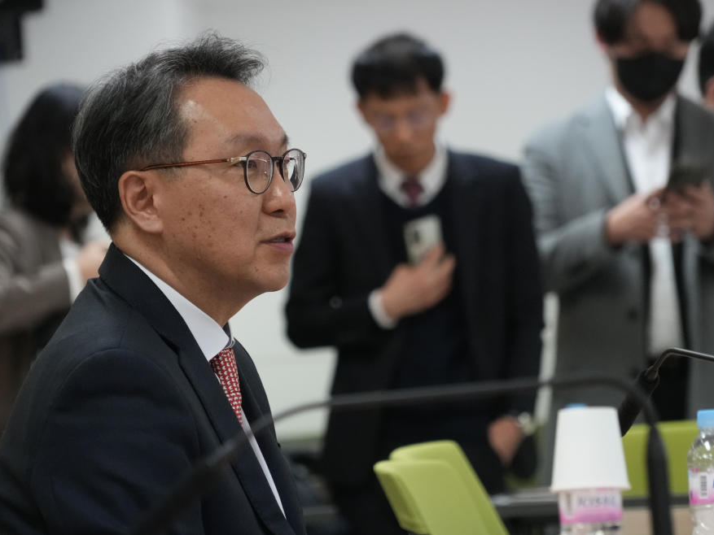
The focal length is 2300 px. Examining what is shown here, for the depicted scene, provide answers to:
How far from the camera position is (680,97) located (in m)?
6.55

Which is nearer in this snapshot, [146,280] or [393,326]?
[146,280]

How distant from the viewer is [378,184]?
6.22 m

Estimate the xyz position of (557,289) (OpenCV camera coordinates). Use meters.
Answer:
(0.55, 0.06, 6.34)

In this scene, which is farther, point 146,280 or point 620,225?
point 620,225

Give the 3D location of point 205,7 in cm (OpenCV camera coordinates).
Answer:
(-71, -122, 1076)

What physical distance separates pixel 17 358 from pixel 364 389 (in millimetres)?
937

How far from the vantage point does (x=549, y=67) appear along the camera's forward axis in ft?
35.0

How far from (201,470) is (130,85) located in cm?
169

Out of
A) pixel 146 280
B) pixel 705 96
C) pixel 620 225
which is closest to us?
pixel 146 280

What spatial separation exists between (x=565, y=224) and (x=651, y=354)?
0.52 meters

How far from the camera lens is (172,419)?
2750mm

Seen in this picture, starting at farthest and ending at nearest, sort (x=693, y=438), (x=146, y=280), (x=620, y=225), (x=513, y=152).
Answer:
1. (x=513, y=152)
2. (x=620, y=225)
3. (x=693, y=438)
4. (x=146, y=280)

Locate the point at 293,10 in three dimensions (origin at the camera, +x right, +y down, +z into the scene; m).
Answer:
(-0.30, -1.20, 10.76)

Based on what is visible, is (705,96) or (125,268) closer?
(125,268)

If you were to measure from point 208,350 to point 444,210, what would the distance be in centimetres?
297

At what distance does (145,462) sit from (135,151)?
2.53 feet

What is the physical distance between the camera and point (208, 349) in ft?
10.8

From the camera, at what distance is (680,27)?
21.1 feet

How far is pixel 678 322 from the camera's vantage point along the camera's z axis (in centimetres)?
623

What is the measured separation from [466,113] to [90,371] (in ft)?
26.6

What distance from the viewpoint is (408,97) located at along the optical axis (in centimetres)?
620

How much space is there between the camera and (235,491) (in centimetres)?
292
